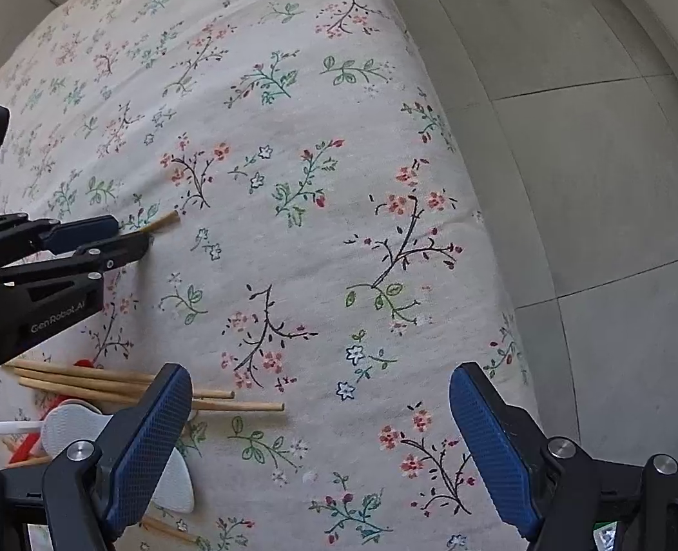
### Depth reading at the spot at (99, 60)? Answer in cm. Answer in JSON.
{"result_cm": 30.9}

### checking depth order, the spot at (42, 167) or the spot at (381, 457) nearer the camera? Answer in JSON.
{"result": "spot at (381, 457)"}

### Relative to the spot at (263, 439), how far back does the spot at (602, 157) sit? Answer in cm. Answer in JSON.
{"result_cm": 26.7}

